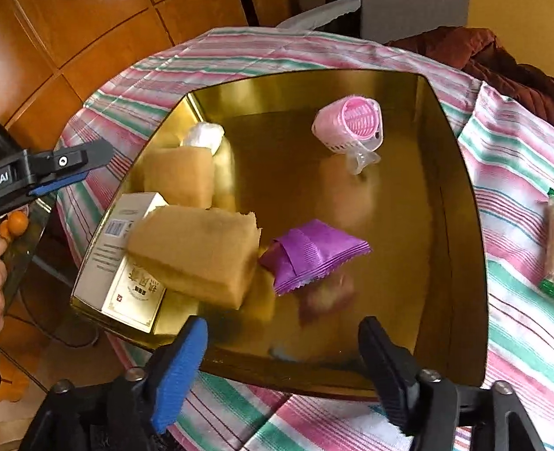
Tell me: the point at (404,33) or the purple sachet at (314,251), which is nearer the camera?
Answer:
purple sachet at (314,251)
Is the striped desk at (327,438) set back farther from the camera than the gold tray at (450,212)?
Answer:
No.
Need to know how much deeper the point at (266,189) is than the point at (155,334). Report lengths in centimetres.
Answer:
5.7
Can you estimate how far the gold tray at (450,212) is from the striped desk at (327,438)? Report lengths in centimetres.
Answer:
17.5
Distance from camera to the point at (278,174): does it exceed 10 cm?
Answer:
Yes.
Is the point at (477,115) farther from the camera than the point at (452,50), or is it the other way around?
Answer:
point at (452,50)
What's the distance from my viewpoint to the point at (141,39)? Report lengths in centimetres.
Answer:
67.7
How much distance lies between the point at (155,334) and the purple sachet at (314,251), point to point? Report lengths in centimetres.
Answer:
14.0
